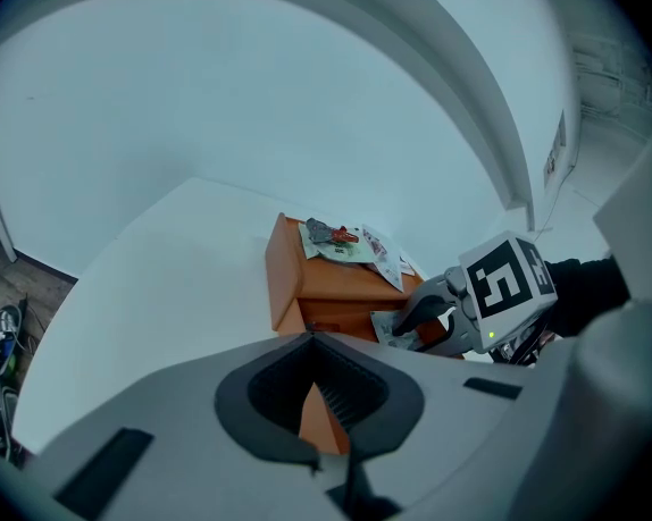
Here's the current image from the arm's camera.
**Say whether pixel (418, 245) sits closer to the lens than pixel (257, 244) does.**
no

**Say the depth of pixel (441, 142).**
53.8 cm

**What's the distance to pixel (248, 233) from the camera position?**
30.5 cm

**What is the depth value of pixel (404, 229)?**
77.4 cm

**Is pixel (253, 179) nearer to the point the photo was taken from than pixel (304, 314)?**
no

